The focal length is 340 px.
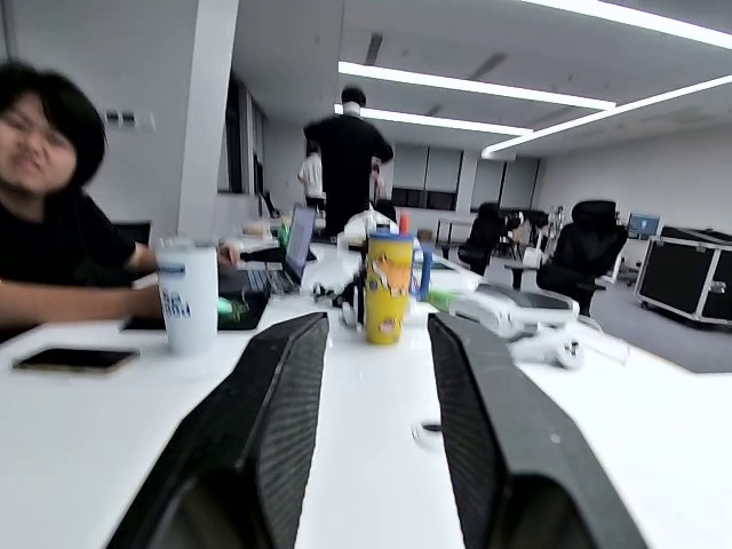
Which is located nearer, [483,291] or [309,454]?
[309,454]

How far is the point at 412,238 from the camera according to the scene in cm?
61.3

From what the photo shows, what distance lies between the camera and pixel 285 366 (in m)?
0.066

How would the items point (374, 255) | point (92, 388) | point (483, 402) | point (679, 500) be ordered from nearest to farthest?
point (483, 402) < point (679, 500) < point (92, 388) < point (374, 255)

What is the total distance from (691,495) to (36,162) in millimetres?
1128

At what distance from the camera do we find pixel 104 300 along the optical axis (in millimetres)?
652

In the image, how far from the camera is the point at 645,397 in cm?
53.0

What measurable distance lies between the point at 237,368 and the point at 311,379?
0.77 inches

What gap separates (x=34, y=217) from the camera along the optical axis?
73.9 centimetres

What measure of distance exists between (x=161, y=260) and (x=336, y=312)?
1.303 feet

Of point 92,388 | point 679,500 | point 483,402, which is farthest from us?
point 92,388

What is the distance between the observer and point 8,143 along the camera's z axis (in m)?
0.637

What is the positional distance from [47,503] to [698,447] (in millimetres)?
667

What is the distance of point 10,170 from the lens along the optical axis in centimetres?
65.6

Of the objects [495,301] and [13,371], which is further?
[495,301]

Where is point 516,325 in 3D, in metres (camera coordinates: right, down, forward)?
(0.282, 0.052, 0.682)

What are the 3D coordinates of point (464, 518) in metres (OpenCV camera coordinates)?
(0.017, 0.041, 0.065)

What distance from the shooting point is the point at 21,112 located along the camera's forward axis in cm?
64.5

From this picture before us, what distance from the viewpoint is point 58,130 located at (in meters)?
0.696

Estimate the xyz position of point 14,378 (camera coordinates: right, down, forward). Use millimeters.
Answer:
(-469, 103, 447)

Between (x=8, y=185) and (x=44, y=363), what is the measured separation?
45.7 centimetres

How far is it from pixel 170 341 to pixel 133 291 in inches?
7.59
